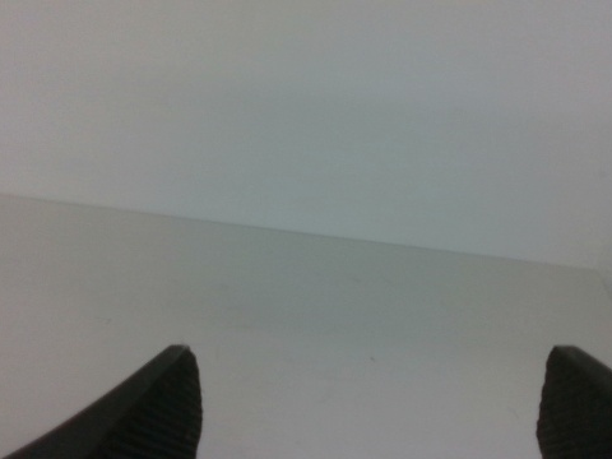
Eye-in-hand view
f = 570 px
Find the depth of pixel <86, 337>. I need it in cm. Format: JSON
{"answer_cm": 47.5}

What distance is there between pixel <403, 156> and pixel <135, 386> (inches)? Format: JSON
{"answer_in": 21.5}

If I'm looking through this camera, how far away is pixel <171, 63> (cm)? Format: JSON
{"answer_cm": 62.0}

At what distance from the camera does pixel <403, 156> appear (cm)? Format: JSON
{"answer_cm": 61.7}

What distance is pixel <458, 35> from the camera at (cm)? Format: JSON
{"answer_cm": 55.8}

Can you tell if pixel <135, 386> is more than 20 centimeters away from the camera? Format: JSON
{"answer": false}

